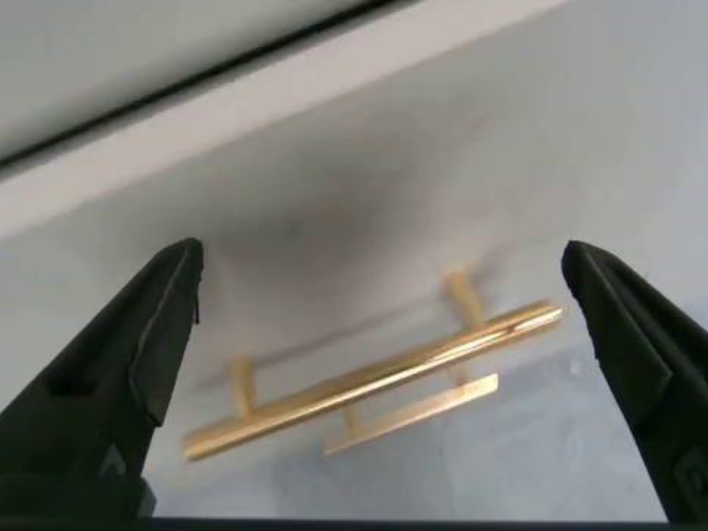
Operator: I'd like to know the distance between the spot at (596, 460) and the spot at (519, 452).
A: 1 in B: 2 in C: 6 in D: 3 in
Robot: D: 3 in
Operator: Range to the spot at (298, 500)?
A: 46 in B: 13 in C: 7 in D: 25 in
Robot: D: 25 in
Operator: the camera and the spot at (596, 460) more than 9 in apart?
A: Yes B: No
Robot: A: Yes
